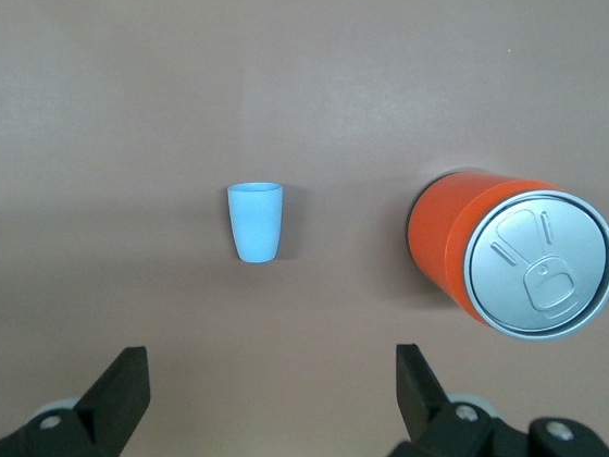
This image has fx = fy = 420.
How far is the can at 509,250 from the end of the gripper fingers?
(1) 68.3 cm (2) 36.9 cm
2
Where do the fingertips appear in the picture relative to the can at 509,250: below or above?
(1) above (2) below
2
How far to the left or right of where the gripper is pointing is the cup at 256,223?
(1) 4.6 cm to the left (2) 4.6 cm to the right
1
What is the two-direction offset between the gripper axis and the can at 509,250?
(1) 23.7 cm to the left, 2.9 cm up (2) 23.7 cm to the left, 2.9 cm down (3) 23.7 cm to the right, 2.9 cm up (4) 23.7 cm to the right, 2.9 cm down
4
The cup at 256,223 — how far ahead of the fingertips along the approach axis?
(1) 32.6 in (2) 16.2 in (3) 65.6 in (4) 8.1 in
2
